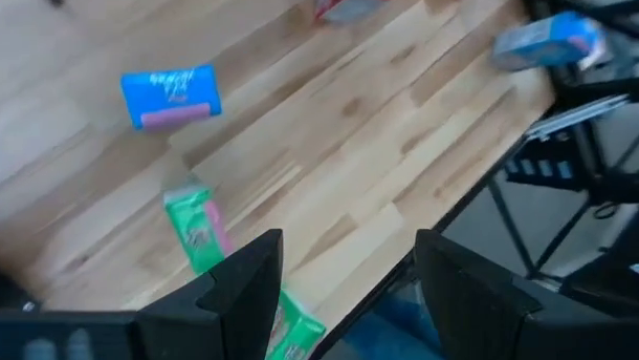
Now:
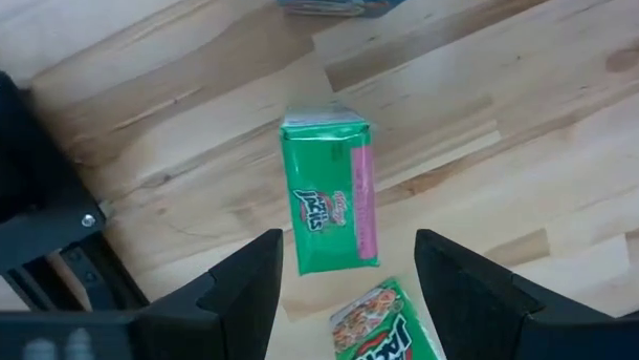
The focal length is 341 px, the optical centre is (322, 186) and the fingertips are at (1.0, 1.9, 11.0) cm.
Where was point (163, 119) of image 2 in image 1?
[70, 219]
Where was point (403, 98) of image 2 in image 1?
[235, 161]
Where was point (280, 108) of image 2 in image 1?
[157, 187]
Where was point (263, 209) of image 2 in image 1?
[166, 257]
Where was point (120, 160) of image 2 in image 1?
[41, 257]
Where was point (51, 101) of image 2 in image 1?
out of view
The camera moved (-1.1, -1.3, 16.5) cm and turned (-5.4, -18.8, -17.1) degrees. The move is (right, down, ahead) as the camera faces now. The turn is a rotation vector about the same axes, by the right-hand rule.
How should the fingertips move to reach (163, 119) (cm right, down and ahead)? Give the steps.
Same point in image 1: (70, 219)
Lens distortion: small
Without the rotation = (70, 219) rotated by (5.4, 18.8, 17.1) degrees = (217, 135)
Parallax in x = 217 - 163 = 54 px
Pixels from centre = 217 - 322 = -105 px
Depth = (focal length * move right - pixels from centre * move ahead) / parallax = (341 * (-1.1) - (-105) * 16.5) / 54 = (-375.1 - (-1732.5)) / 54 = 1357.4 / 54 = 25.1 cm
Right of the camera = (x - centre x) * depth / focal length = (163 - 322) * 25.1 / 341 = -11.7 cm
Down from the camera = (y - centre y) * depth / focal length = (119 - 186) * 25.1 / 341 = -4.9 cm
Offset = (right, down, depth) - fingertips = (-11.7, -4.9, 25.1) - (1.0, 1.9, 11.0) = (-12.7, -6.8, 14.1) cm
Between the fingers? no
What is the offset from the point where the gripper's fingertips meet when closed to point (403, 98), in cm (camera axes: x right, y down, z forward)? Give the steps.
Same point in image 1: (235, 161)
Lens distortion: small
Without the rotation = (235, 161) rotated by (5.4, 18.8, 17.1) degrees = (363, 122)
Parallax in x = 363 - 403 = -40 px
Pixels from centre = 363 - 322 = 41 px
Depth = (focal length * move right - pixels from centre * move ahead) / parallax = (341 * (-1.1) - 41 * 16.5) / (-40) = (-375.1 - 676.5) / (-40) = -1051.6 / (-40) = 26.3 cm
Right of the camera = (x - centre x) * depth / focal length = (403 - 322) * 26.3 / 341 = 6.2 cm
Down from the camera = (y - centre y) * depth / focal length = (98 - 186) * 26.3 / 341 = -6.8 cm
Offset = (right, down, depth) - fingertips = (6.2, -6.8, 26.3) - (1.0, 1.9, 11.0) = (5.2, -8.7, 15.3) cm
Between the fingers? no
